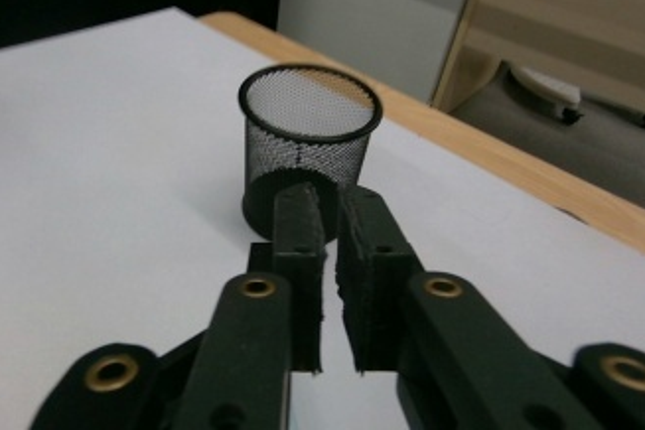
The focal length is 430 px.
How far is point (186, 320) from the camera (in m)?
0.255
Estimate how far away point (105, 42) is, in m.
0.513
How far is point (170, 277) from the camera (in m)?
0.277
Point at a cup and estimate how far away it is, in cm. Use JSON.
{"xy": [310, 143], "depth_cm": 24.0}
